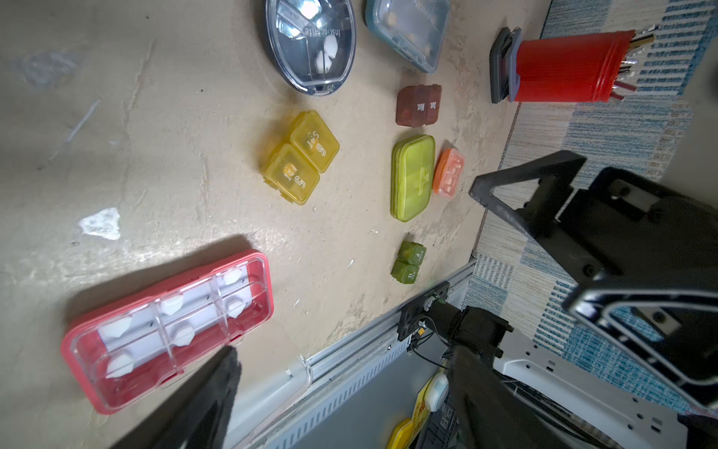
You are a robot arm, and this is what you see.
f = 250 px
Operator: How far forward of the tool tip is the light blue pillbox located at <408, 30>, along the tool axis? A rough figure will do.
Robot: 8 in
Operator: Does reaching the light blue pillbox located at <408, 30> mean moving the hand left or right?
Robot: right
